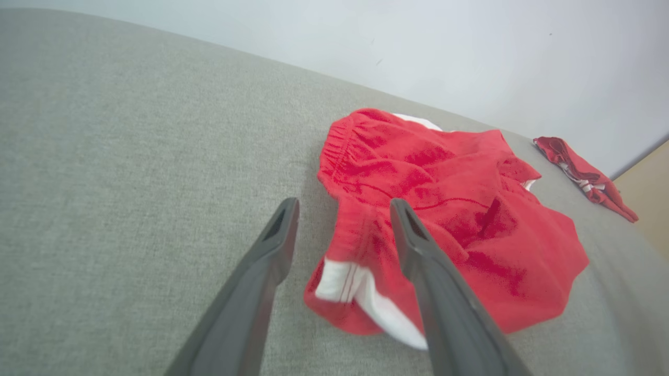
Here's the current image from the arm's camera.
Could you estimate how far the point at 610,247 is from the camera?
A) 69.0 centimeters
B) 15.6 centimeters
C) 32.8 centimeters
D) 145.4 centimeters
C)
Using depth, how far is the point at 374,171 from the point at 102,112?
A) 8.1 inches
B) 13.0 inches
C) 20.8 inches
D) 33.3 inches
A)
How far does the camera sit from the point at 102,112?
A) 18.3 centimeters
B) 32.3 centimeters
A)
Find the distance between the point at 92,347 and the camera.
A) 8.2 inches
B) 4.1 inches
B)
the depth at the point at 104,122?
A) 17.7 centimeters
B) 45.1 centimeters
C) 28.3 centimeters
A)
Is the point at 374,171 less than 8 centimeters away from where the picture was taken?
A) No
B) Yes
A)
